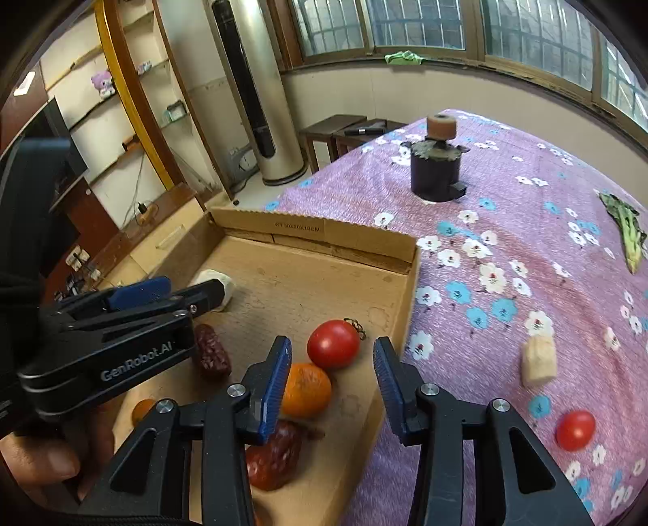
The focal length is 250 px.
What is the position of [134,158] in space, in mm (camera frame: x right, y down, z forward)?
(-1392, -860, 1207)

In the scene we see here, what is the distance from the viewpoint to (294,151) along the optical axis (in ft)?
5.634

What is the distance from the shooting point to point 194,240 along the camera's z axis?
0.715 ft

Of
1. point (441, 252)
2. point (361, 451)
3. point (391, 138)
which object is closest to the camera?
point (361, 451)

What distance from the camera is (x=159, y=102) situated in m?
1.093

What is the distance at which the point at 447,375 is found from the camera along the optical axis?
0.466 feet

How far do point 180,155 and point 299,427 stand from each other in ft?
6.545

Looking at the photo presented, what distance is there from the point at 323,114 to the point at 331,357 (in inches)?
71.36

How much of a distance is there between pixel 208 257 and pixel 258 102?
5.262 feet

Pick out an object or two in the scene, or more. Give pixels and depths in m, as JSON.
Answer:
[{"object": "purple worktop", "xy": [506, 226], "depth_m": 0.205}, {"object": "orange", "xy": [306, 389], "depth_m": 0.125}, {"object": "tomato", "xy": [333, 344], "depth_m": 0.141}]

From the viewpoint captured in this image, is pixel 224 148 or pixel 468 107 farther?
pixel 224 148

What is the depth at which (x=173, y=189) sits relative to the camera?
1.504 meters

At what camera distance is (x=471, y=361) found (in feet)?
0.469

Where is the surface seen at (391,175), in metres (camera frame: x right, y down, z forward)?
(0.076, -0.128, 0.286)

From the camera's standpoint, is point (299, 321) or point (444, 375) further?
point (299, 321)

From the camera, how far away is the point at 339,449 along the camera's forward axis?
124mm

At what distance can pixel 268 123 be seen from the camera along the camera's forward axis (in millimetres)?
1448

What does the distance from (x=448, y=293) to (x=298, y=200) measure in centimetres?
18.6
